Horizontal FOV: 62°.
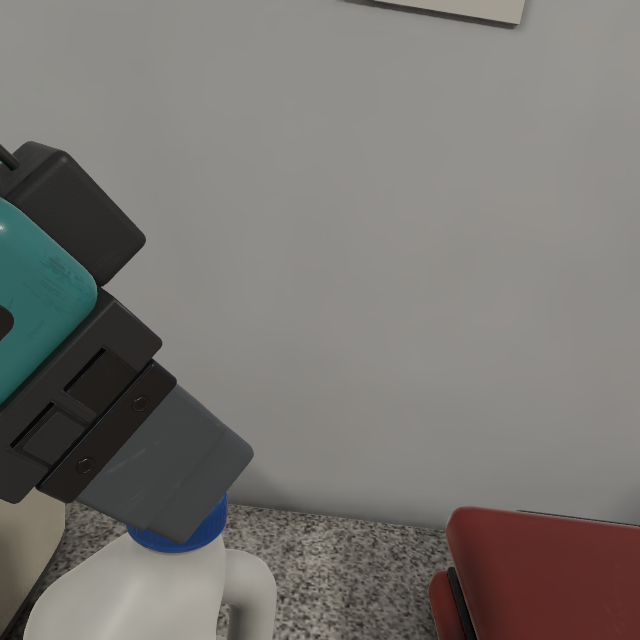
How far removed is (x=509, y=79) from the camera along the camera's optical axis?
46.9cm

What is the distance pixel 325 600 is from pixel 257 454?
0.535 ft

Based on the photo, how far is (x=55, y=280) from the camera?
118 mm

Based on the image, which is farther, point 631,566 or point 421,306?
point 421,306

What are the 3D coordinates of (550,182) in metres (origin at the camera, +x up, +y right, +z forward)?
(0.127, 0.213, 0.496)

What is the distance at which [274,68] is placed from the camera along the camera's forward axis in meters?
0.47

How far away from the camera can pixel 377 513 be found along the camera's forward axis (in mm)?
610

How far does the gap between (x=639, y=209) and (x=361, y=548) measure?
1.416ft

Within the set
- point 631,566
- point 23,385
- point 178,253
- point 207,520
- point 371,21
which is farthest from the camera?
point 178,253

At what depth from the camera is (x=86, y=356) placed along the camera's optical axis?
0.13 metres

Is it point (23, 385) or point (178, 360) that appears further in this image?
point (178, 360)

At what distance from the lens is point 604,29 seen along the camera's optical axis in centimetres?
45.7

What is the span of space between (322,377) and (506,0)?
37.6 cm

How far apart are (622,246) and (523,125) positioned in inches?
6.03

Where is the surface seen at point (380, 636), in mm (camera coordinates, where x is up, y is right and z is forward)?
(-273, 52, 462)

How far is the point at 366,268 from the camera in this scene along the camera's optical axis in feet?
1.71

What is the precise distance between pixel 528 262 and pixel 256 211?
26.6 cm

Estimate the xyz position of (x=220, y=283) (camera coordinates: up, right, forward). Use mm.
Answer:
(36, -98, 527)

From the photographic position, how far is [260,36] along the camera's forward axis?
1.506ft

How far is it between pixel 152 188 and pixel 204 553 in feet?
1.21

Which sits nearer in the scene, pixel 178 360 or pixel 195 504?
pixel 195 504

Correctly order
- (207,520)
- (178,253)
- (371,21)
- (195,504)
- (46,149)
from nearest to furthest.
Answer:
(46,149) → (195,504) → (207,520) → (371,21) → (178,253)

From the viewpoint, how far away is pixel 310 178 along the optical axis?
49.6 cm
